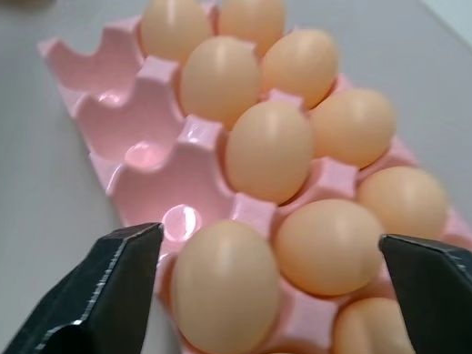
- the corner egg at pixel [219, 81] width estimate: 3.7 cm
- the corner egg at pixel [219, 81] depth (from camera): 16.3 cm
